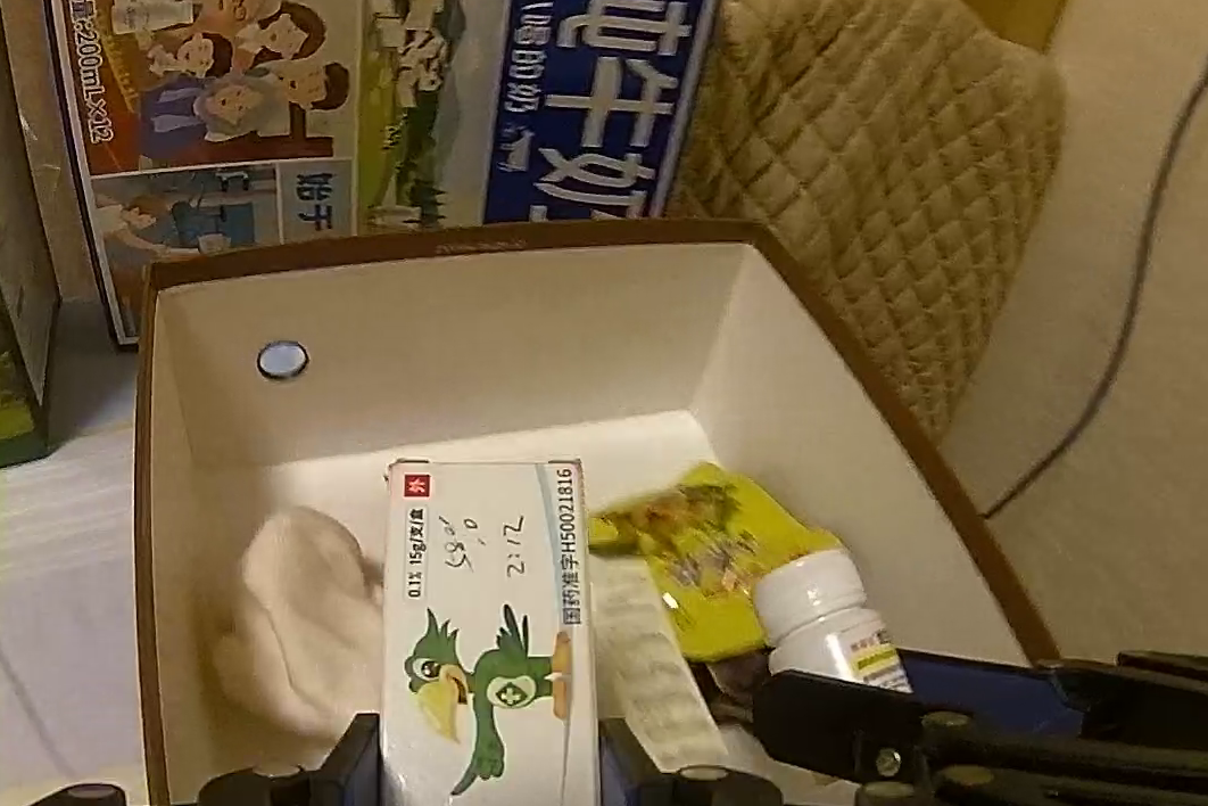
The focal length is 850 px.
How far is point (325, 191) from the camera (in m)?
0.351
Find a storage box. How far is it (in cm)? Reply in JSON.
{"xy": [298, 51], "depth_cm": 29.4}
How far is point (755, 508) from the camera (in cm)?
33.7
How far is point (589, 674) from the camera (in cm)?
14.8
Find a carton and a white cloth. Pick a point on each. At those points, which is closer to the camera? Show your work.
Carton: at (488, 734), depth: about 14.3 cm
White cloth: at (298, 658), depth: about 25.8 cm
Comparison: 14.3 < 25.8
Closer to the camera: carton
